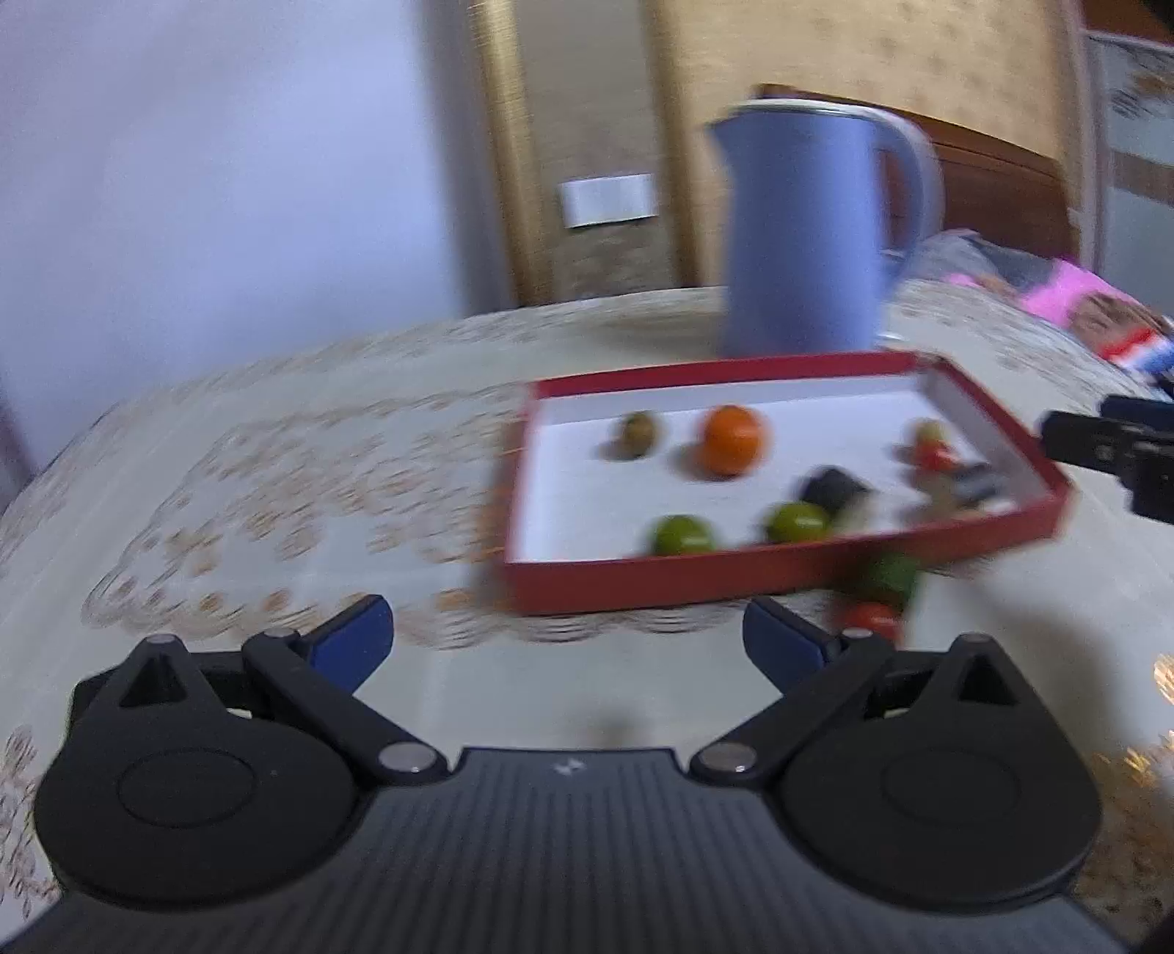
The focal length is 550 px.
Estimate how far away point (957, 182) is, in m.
1.169
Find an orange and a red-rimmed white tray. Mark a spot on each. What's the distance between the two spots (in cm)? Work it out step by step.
Orange: at (735, 435), depth: about 29.9 cm
Red-rimmed white tray: at (585, 511), depth: about 30.4 cm
Offset across the image: about 9.5 cm
Depth offset = 30.4 - 29.9 = 0.5 cm
Straight-line distance = sqrt(offset across the image^2 + depth offset^2) = sqrt(9.5^2 + 0.5^2) = 9.5 cm
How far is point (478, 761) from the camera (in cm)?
6.0
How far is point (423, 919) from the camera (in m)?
0.035
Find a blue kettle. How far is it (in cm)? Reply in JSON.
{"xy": [813, 273], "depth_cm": 38.8}
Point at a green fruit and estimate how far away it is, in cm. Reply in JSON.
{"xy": [800, 521], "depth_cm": 22.9}
